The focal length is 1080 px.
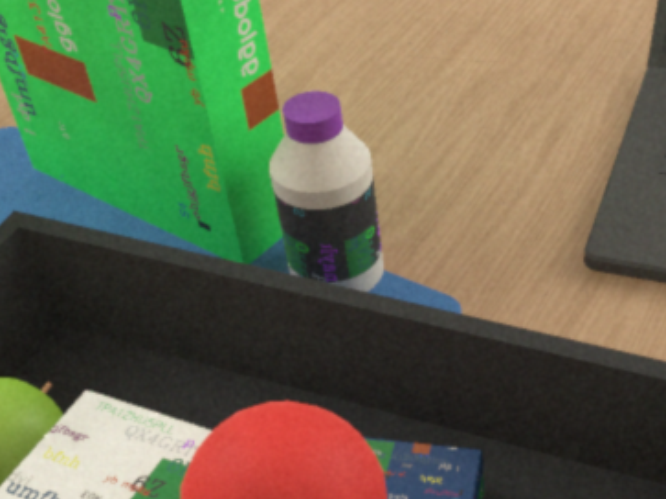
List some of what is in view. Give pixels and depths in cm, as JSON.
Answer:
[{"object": "bottle", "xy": [325, 195], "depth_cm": 57.7}]

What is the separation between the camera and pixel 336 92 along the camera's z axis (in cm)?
79.6

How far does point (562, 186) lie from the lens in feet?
2.244

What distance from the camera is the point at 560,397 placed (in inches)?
19.20

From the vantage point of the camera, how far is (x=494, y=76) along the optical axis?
0.791 metres

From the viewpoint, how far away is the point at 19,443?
0.504 m
